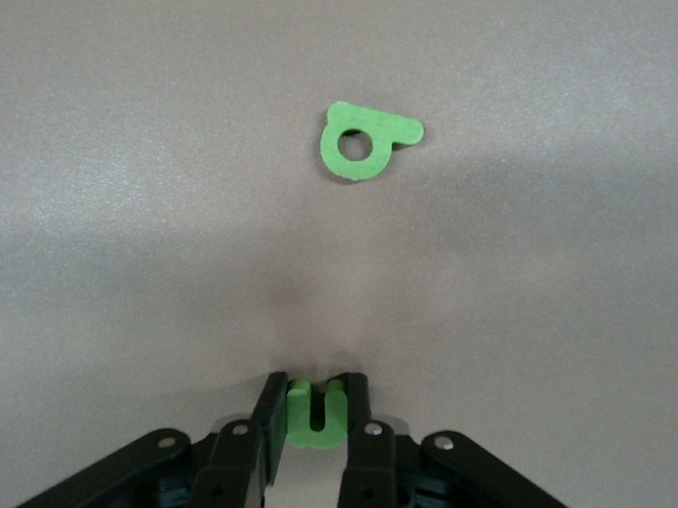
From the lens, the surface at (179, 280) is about 15.1 centimetres away.
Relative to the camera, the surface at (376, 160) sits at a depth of 13.7 centimetres.
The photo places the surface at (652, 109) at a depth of 14.3 centimetres.
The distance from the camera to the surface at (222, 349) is 15.6 centimetres.
